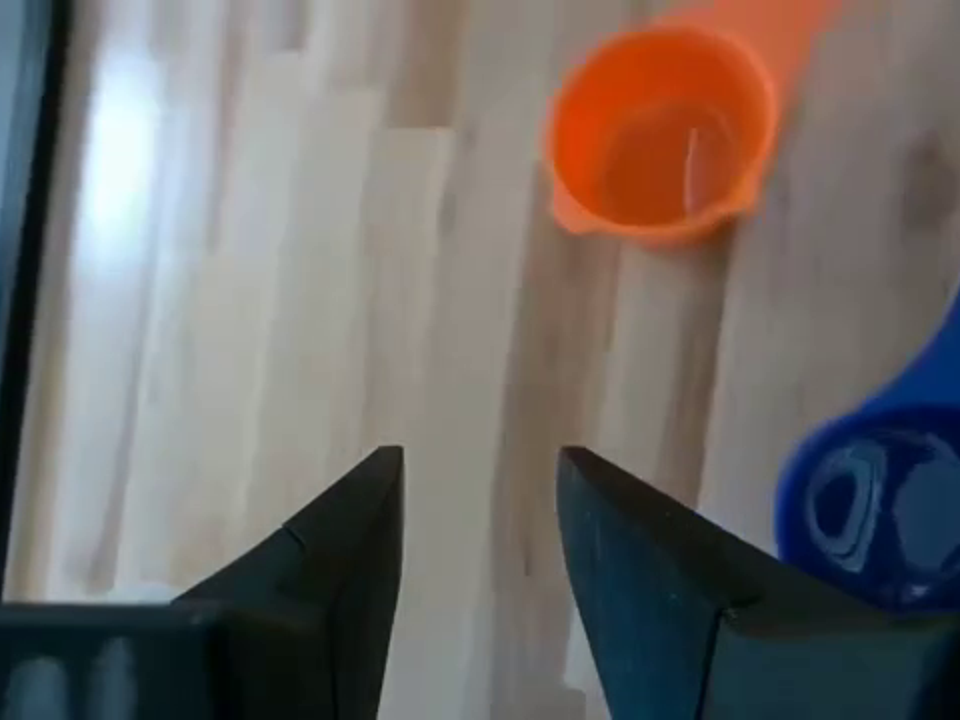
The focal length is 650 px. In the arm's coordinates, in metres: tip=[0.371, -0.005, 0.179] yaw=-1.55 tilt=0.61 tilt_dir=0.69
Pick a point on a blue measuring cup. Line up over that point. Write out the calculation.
Blue measuring cup: pixel (921, 491)
Spot straight below the gripper: (626, 454)
Offset right in the picture ≈ 0.103 m
Offset up in the picture ≈ -0.012 m
Picture right, in the arm's axes = (cos(yaw), sin(yaw)) = (cos(-1.55), sin(-1.55)) = (0.021, -1.000)
Picture up, in the arm's axes = (-sin(yaw), cos(yaw)) = (1.000, 0.021)
Move = offset right × picture right + offset up × picture up = 0.103 × (0.021, -1.000) + (-0.012) × (1.000, 0.021) = (-0.010, -0.103) m
Target = tip + move = (0.371, -0.005) + (-0.010, -0.103) = (0.361, -0.108) m
Length of the move = √((-0.010)² + (-0.103)²) = 0.103 m
Lined up already (within 0.02 m)? 0.103 ≥ 0.02, so no
